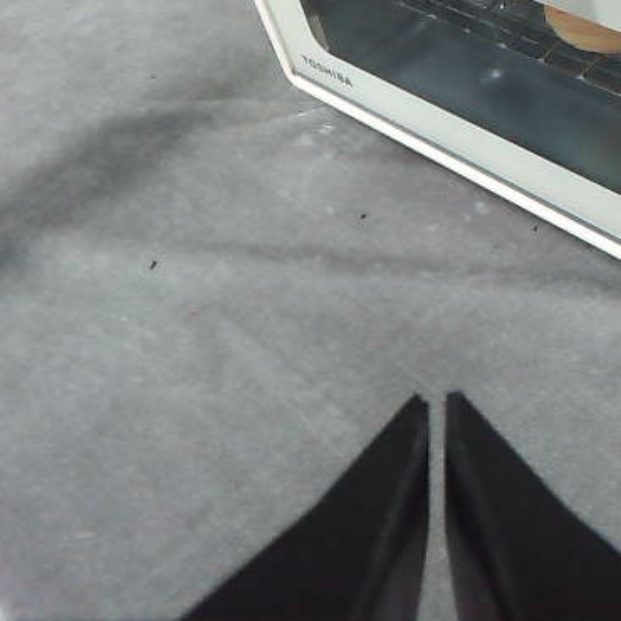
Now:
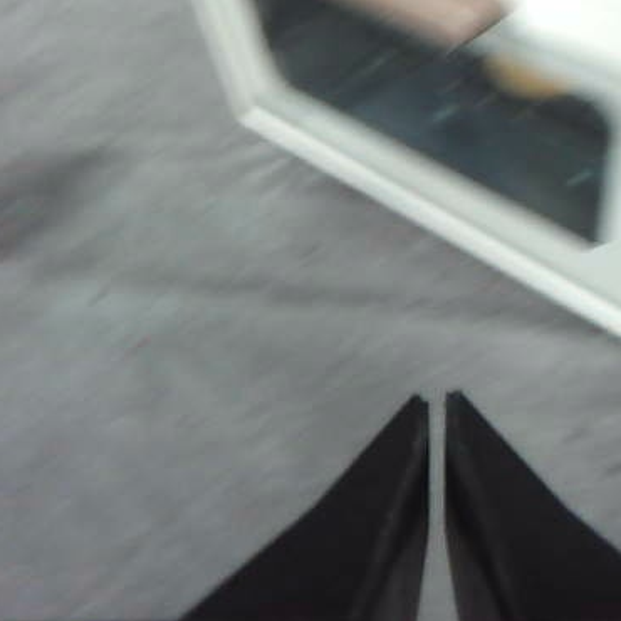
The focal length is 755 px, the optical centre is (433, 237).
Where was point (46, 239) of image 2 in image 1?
[100, 207]
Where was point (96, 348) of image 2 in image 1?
[154, 316]
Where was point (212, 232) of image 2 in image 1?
[263, 198]
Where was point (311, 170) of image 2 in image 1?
[361, 133]
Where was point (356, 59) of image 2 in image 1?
[407, 17]
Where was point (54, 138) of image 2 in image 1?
[104, 106]
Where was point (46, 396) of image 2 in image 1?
[107, 364]
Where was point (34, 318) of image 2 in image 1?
[92, 286]
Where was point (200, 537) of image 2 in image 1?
[263, 504]
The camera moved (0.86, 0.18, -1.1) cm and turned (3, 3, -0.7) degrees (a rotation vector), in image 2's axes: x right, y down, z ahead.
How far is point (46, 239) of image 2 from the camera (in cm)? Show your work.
In image 1: (100, 207)
Lens distortion: small
With the camera's turn undone = (100, 207) rotated by (-3, -3, 0.7) degrees = (52, 242)
Shift in x = 52 − 46 = 6 px, too small to triangulate
Depth by eye ≈ 47.3 cm
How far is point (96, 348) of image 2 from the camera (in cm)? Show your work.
In image 1: (154, 316)
Lens distortion: small
With the camera's turn undone = (154, 316) rotated by (-3, -3, 0.7) degrees = (105, 355)
Shift in x = 105 − 96 = 9 px, too small to triangulate
Depth by eye ≈ 41.8 cm
